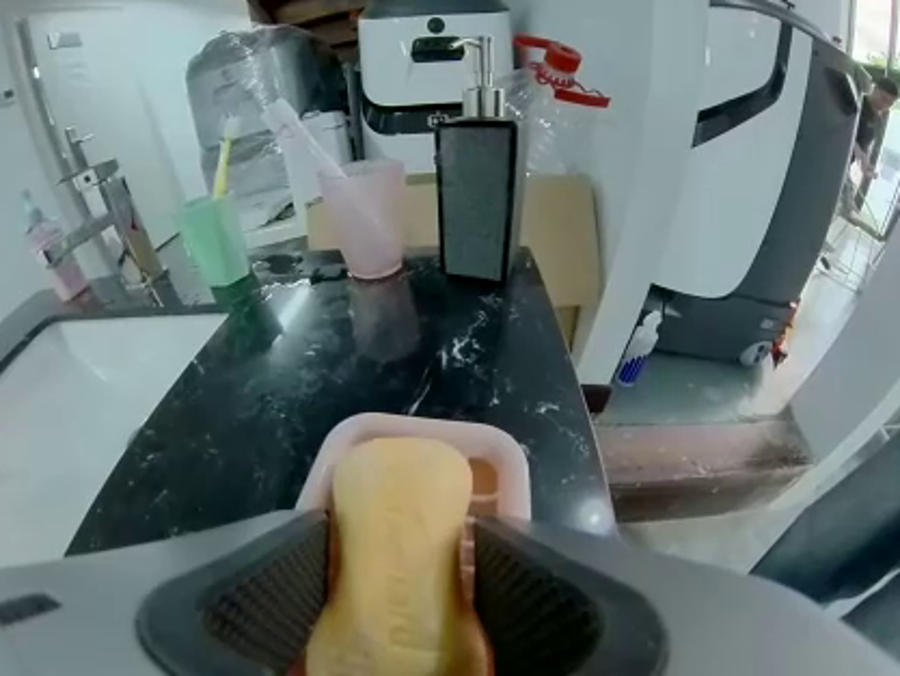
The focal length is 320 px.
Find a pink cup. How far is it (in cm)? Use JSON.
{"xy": [367, 197], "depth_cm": 25.9}
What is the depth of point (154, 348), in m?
0.285
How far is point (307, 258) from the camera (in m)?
0.360
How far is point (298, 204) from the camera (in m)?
0.904
